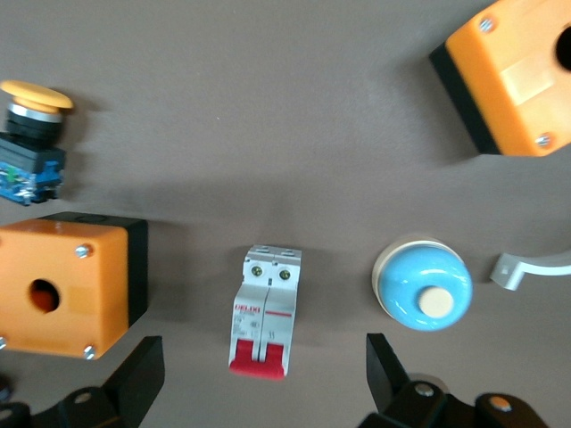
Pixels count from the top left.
From fingertips to the circuit breaker at pixel (265, 310), what's the distance?
=> 34 millimetres
Work out how far the gripper fingertips are from the blue round button at pixel (421, 287).
=> 109 millimetres
